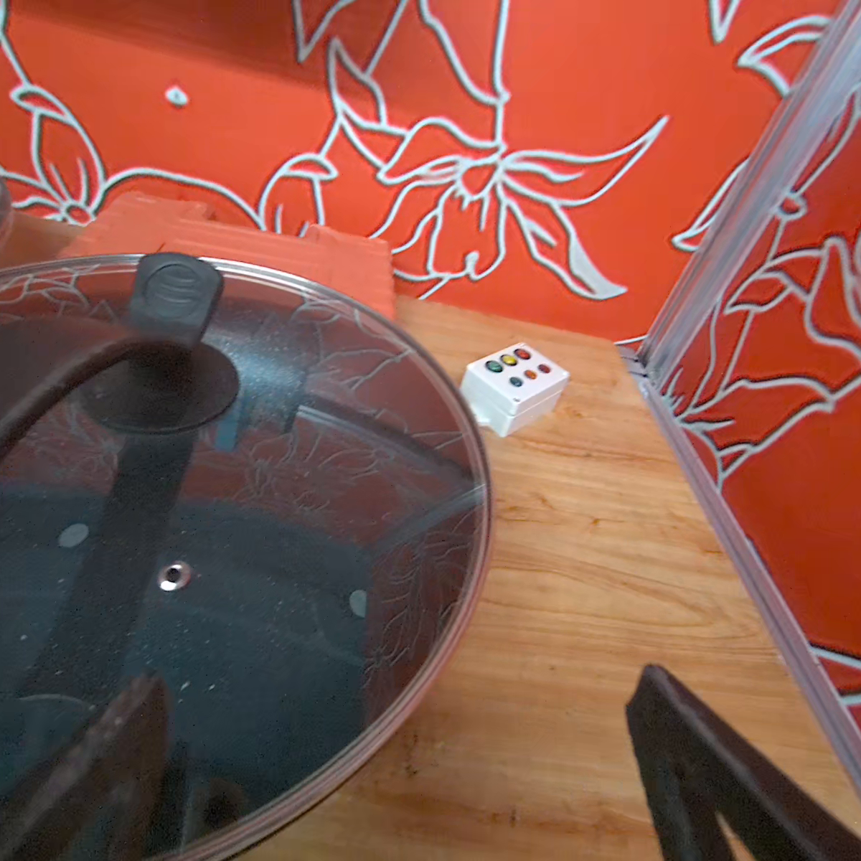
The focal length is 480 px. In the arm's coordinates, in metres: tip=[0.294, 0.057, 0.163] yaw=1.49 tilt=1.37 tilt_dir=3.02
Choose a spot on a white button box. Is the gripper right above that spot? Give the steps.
White button box: at (514, 384)
Where the gripper would land: below the image
Gap right in the image ≈ 0.116 m
Gap up in the image ≈ 0.293 m
Image right, in the arm's axes = (cos(yaw), sin(yaw)) = (cos(1.49), sin(1.49)) = (0.081, 0.997)
Image up, in the arm's axes = (-sin(yaw), cos(yaw)) = (-0.997, 0.081)
Move = gap right × image right + gap up × image up = 0.116 × (0.081, 0.997) + 0.293 × (-0.997, 0.081) = (-0.283, 0.139) m
Goal = tip + move = (0.294, 0.057) + (-0.283, 0.139) = (0.011, 0.196) m
Length of the move = √((-0.283)² + 0.139²) = 0.315 m
Lined up (within 0.02 m)? 0.315 ≥ 0.02, so no
